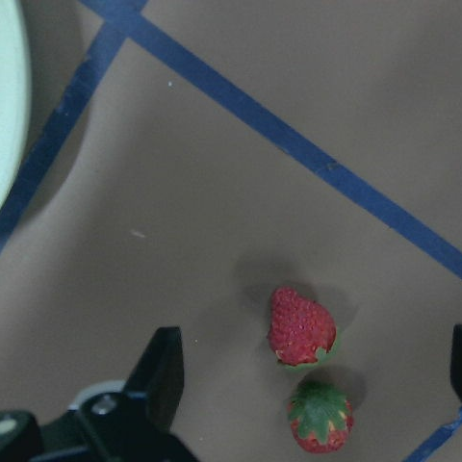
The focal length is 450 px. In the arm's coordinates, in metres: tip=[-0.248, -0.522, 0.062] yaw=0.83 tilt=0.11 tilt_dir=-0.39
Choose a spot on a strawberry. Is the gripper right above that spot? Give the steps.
Strawberry: at (320, 419)
Going straight down, the gripper lands at: (305, 278)
Error right in the image ≈ 0.004 m
Error up in the image ≈ -0.058 m
Image right, in the arm's axes = (cos(yaw), sin(yaw)) = (cos(0.83), sin(0.83)) = (0.675, 0.738)
Image up, in the arm's axes = (-sin(yaw), cos(yaw)) = (-0.738, 0.675)
Move = error right × image right + error up × image up = 0.004 × (0.675, 0.738) + (-0.058) × (-0.738, 0.675) = (0.046, -0.036) m
Goal = tip + move = (-0.248, -0.522) + (0.046, -0.036) = (-0.202, -0.558) m
Length of the move = √(0.046² + (-0.036)²) = 0.058 m
Lined up (within 0.02 m)? 0.058 ≥ 0.02, so no
